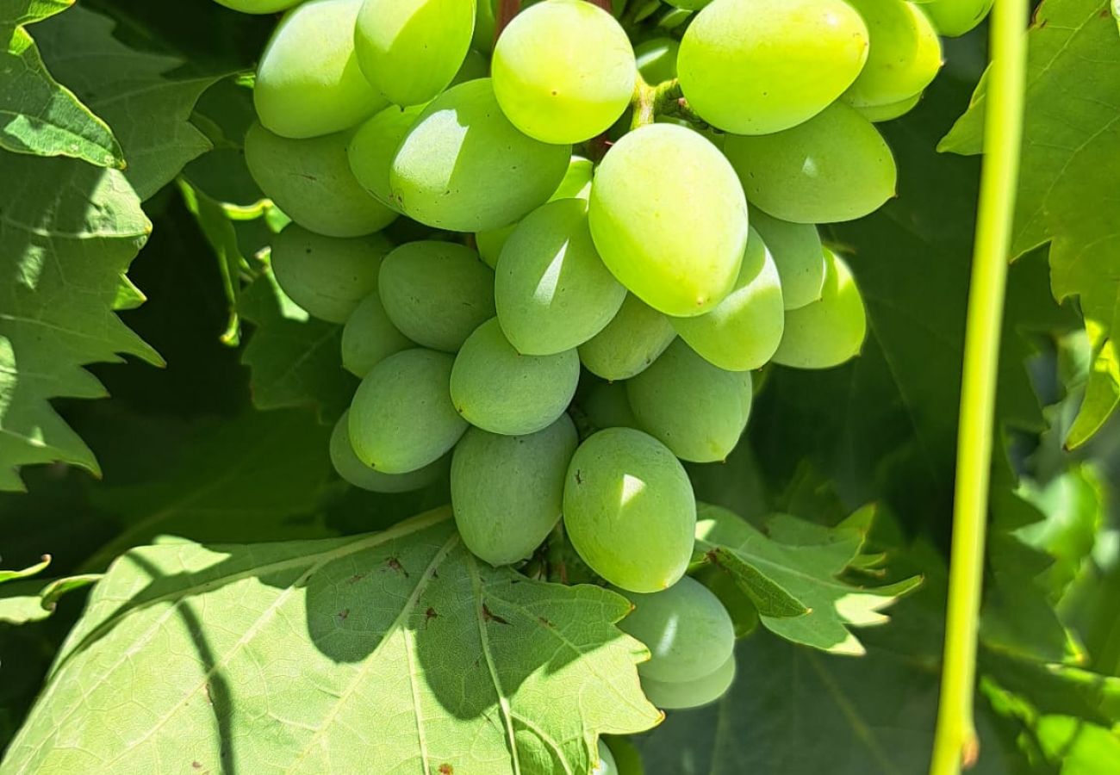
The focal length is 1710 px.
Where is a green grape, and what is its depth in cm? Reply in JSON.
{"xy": [657, 215], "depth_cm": 23.1}
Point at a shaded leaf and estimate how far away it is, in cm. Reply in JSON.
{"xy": [799, 577], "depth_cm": 30.1}
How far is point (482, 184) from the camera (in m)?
0.246
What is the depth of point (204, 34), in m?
0.312
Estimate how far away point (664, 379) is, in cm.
26.5
